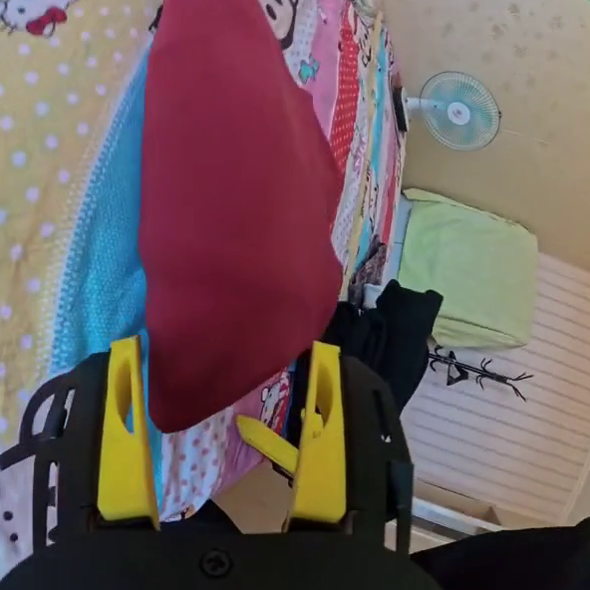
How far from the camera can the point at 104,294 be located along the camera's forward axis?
0.176 metres

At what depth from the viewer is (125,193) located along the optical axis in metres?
0.182

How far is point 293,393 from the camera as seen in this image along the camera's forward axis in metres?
0.584

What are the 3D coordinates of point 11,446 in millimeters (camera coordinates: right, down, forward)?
(-190, 98, 106)

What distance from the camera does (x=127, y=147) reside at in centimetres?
17.7

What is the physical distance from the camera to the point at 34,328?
0.129m

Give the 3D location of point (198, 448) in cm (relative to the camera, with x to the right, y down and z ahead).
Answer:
(-11.5, 19.2, 30.3)

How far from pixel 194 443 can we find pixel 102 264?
24.1 cm

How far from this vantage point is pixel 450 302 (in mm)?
2264

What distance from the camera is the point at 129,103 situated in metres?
0.169

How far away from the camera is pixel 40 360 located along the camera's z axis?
0.133 metres
